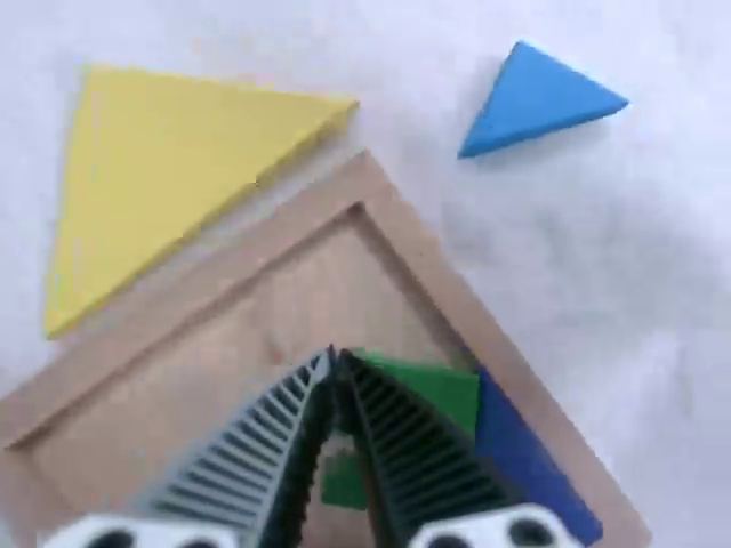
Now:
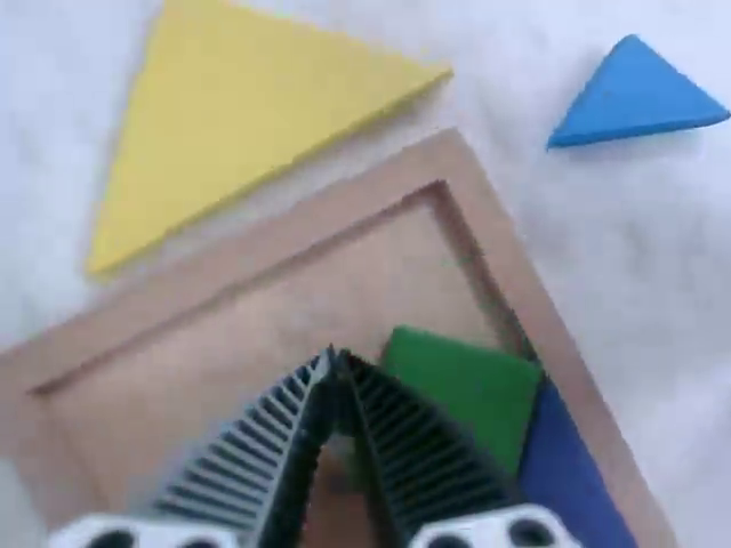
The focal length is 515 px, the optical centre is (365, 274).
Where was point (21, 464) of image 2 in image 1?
[7, 512]
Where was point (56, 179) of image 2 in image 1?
[13, 251]
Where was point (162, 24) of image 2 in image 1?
[89, 100]
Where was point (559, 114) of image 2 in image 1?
[469, 127]
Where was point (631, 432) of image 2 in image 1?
[578, 415]
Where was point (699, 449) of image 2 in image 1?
[650, 424]
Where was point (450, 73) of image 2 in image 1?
[356, 104]
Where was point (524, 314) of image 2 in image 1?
[455, 317]
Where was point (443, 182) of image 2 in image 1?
[362, 203]
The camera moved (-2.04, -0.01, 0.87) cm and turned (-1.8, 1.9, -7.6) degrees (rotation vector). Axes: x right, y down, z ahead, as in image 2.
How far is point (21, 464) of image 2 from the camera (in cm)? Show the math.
Same point in image 1: (7, 512)
Lens distortion: small
With the camera's turn undone = (7, 512) rotated by (1.8, -1.9, 7.6) degrees = (-42, 447)
Disparity in x = -42 - 21 = -63 px
Pixels from centre = -42 - 365 = -407 px
Depth = (focal length × move right - pixels from centre × move ahead) / disparity = (515 × (-2.04) - (-407) × 0.87) / (-63) = (-1050.6 - (-354.09)) / (-63) = -696.51 / (-63) = 11.1 cm
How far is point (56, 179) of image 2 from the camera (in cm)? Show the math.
Same point in image 1: (13, 251)
Lens distortion: small
With the camera's turn undone = (13, 251) rotated by (1.8, -1.9, 7.6) degrees = (-6, 185)
Disparity in x = -6 - 56 = -62 px
Pixels from centre = -6 - 365 = -371 px
Depth = (focal length × move right - pixels from centre × move ahead) / disparity = (515 × (-2.04) - (-371) × 0.87) / (-62) = (-1050.6 - (-322.77)) / (-62) = -727.83 / (-62) = 11.7 cm
